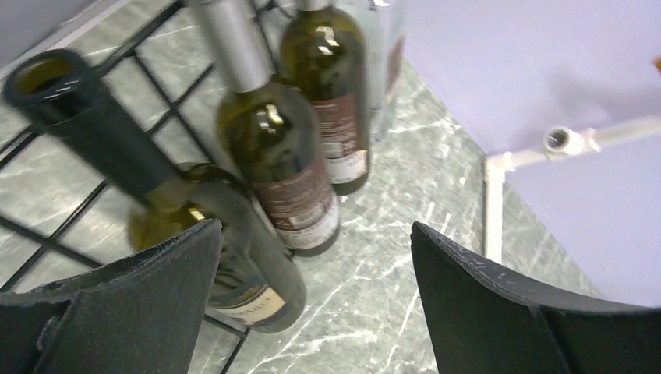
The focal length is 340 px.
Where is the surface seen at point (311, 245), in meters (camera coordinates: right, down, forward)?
(-0.018, 0.055, 0.334)

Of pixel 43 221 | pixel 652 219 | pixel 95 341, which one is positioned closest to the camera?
pixel 95 341

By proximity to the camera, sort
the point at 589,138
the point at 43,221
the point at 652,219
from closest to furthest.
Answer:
the point at 43,221 → the point at 589,138 → the point at 652,219

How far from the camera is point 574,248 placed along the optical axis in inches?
28.32

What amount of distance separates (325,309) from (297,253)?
10.2 cm

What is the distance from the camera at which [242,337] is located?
33.6 cm

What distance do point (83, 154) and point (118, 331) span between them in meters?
0.082

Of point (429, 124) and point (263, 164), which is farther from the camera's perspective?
point (429, 124)

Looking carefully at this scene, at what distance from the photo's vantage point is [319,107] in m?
0.278

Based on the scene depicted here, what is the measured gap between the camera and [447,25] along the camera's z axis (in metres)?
0.482

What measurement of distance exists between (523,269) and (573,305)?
0.678 metres

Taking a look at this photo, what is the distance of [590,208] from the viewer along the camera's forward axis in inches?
24.02

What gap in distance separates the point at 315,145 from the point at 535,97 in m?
0.426

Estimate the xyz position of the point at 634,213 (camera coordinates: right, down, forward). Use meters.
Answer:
(0.522, 0.042, 0.571)

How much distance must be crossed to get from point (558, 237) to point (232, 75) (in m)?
0.775

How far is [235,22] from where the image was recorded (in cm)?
16.5

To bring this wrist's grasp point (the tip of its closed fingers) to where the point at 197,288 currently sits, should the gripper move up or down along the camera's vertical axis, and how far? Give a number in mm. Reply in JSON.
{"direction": "down", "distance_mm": 19}

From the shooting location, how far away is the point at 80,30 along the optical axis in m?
0.320

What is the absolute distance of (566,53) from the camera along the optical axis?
0.436 meters

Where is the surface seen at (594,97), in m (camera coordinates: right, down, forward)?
(0.369, -0.127, 0.464)

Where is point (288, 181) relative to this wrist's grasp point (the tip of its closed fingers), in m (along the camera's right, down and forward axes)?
(-0.023, -0.023, 0.091)

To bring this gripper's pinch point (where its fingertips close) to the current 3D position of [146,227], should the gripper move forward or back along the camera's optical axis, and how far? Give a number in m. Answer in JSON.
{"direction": "forward", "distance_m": 0.024}

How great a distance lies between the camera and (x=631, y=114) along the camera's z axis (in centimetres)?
45.7

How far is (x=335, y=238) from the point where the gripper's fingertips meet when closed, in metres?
0.218

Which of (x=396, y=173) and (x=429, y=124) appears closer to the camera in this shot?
(x=396, y=173)

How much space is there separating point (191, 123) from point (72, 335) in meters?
0.329

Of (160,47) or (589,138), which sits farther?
(589,138)
